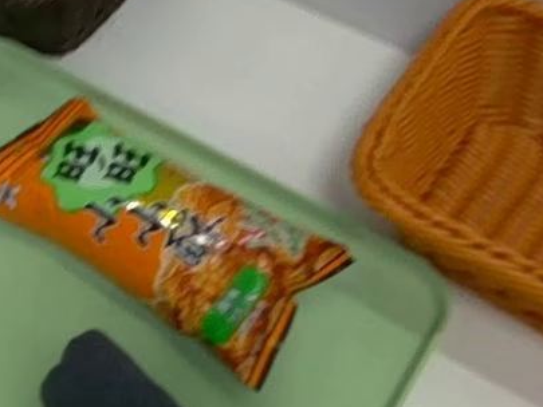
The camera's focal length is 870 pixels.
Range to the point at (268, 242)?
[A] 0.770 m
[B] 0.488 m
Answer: B
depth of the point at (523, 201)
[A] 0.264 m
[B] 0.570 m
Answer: B
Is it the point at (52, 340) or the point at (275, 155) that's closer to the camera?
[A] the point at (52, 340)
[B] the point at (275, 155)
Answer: A
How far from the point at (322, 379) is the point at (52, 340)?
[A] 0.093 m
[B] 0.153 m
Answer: B
